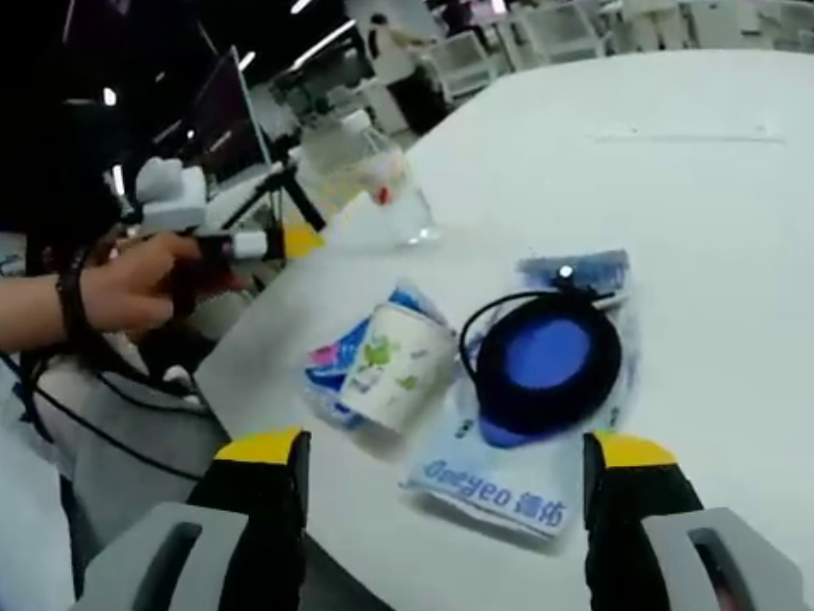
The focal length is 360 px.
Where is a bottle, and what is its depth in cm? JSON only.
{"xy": [380, 167], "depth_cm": 39.9}
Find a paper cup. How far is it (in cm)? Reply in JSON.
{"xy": [407, 351], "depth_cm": 24.6}
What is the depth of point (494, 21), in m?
2.94
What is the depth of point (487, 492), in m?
0.18
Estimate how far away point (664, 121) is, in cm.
43.1
